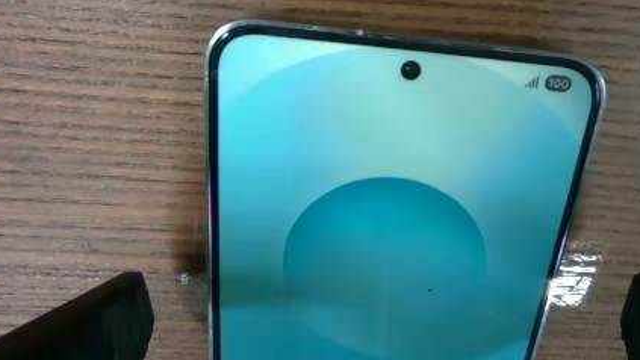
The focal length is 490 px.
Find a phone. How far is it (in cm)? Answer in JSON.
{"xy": [400, 145], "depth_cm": 9.1}
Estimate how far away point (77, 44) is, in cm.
9.0
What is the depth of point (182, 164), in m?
0.10
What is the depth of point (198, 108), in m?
0.10
